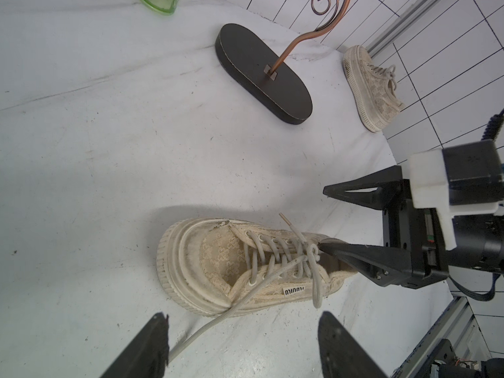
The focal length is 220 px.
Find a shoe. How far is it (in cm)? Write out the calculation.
Location: (373, 84)
Edge pixels: (361, 46), (388, 123)
Apparent size = √((388 - 361)² + (123 - 46)²) = 82 px
Physical size ≈ 23.1 cm
Distance from the camera = focal length × physical size / apparent size = 220 × 23.1 / 82 = 62.0 cm
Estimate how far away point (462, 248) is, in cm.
20.2
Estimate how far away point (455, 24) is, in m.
0.573
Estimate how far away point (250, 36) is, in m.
0.419
